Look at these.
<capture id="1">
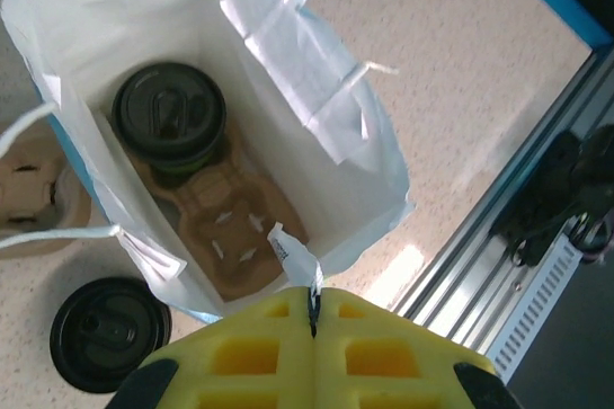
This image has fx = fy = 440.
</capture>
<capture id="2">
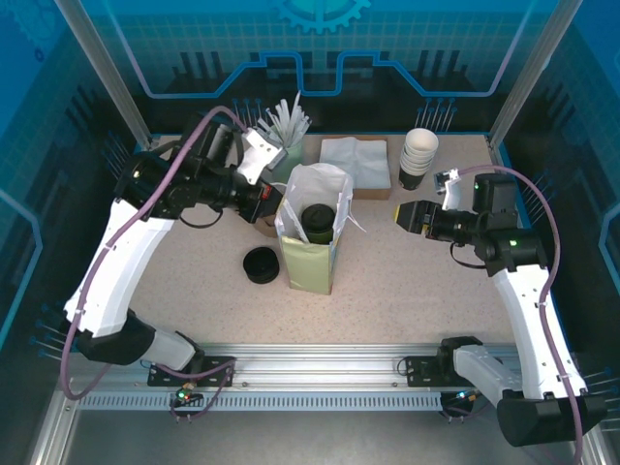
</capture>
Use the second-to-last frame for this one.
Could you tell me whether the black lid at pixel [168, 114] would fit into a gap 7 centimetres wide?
No
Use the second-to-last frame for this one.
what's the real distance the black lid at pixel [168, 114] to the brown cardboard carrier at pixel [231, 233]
14.7 centimetres
